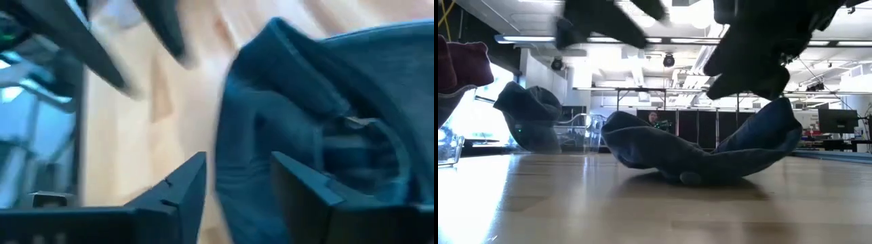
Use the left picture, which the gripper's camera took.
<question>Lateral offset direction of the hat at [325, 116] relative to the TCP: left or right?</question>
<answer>right</answer>
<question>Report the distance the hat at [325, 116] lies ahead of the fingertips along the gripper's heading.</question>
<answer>2.2 in</answer>
